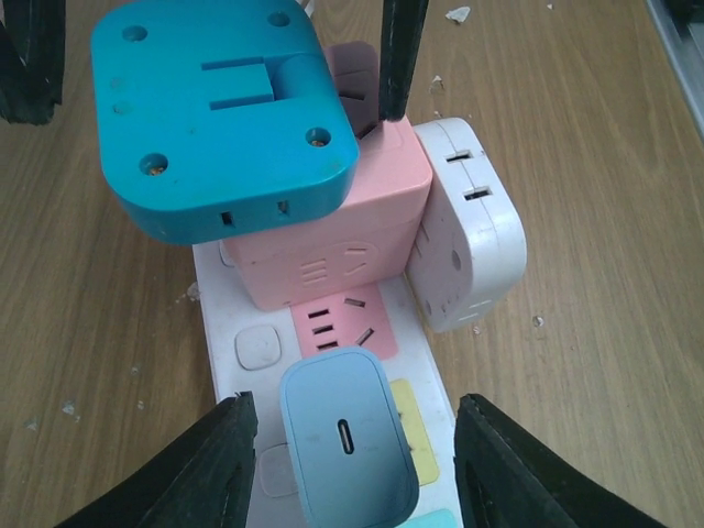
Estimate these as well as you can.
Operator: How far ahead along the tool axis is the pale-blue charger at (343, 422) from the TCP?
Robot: Approx. 0.007 metres
